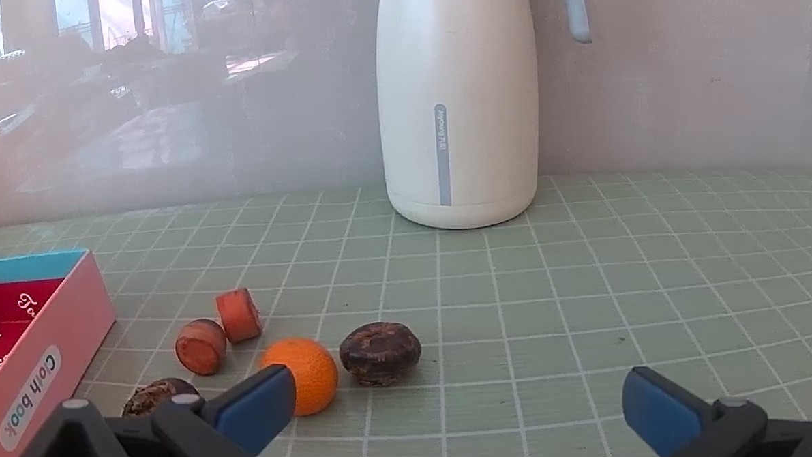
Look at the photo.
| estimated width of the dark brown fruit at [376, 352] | 37 mm |
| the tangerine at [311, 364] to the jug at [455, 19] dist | 247 mm |
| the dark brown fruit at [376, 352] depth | 241 mm |
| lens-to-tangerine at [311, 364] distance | 229 mm |
